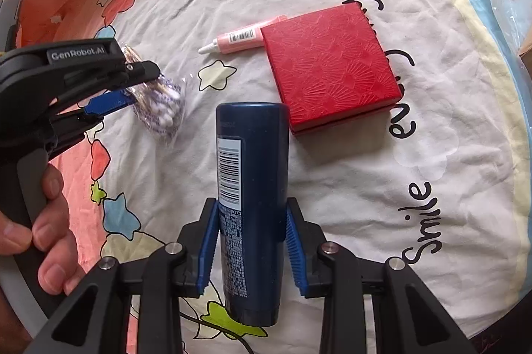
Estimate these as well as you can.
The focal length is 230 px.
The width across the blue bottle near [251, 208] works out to 3.6 cm.
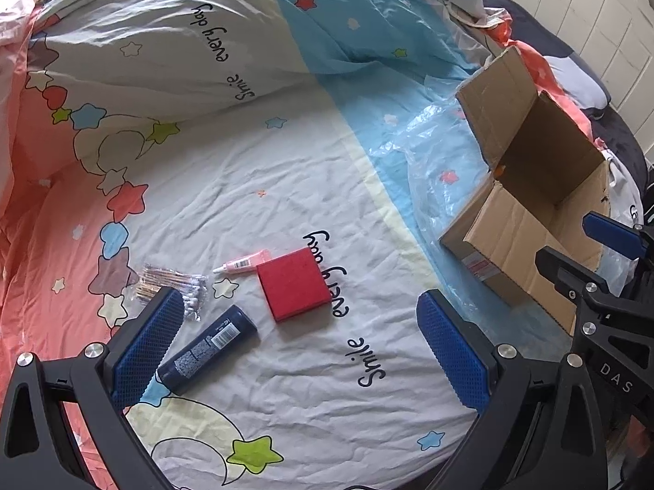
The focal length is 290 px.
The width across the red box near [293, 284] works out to 6.8 cm.
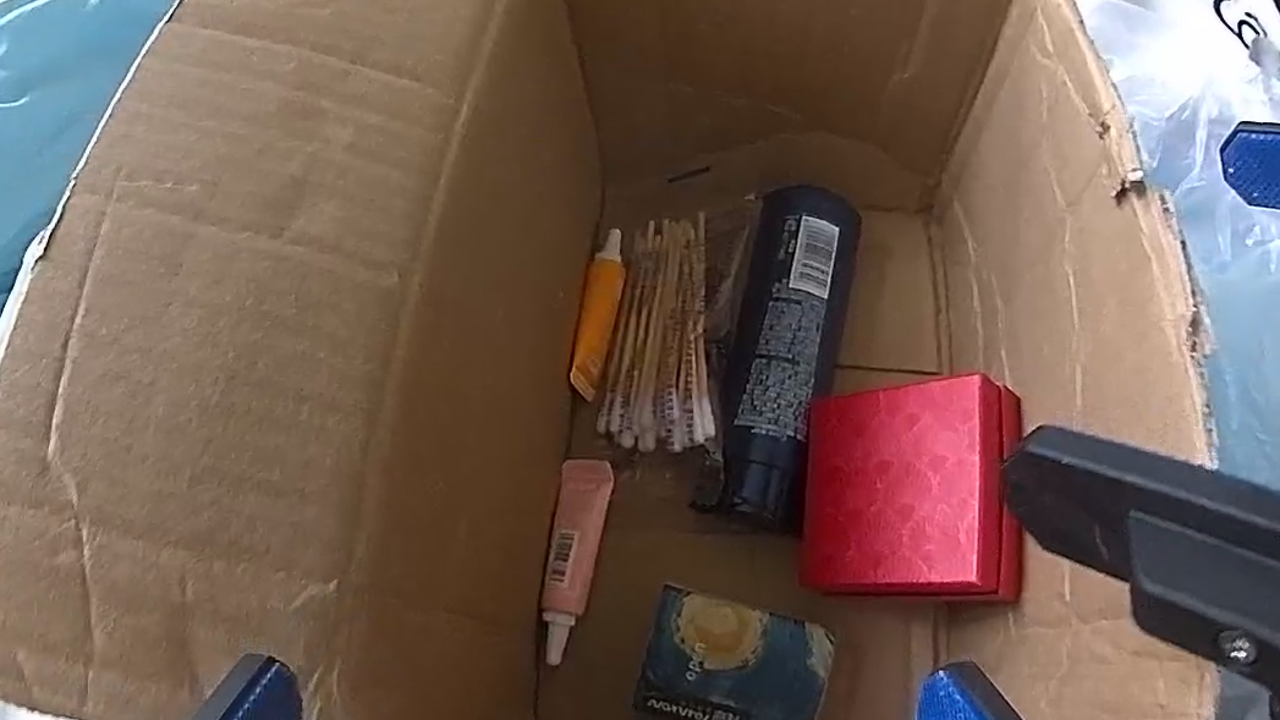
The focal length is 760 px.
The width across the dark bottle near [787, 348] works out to 4.0 cm.
